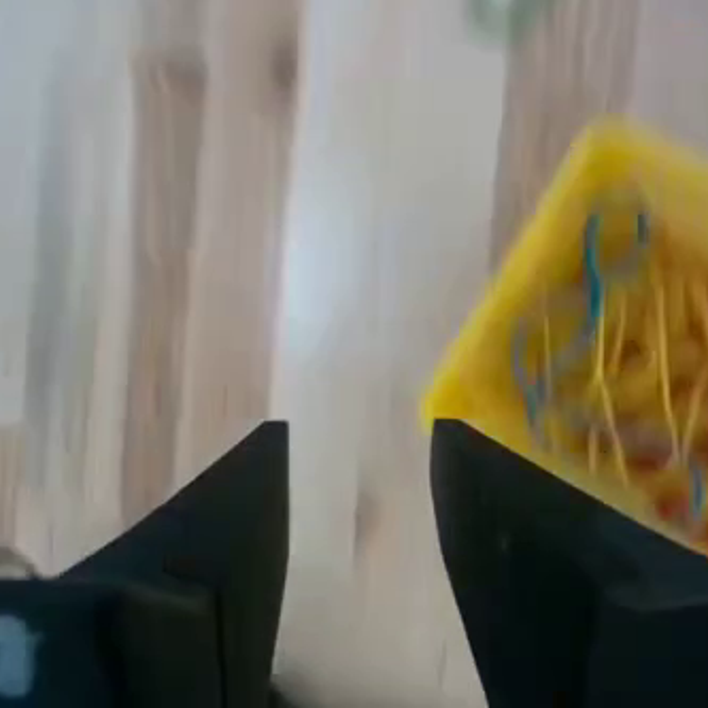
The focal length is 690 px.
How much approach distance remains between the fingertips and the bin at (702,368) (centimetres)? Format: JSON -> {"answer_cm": 13.2}
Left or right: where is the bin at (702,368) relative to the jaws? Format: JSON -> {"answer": "right"}
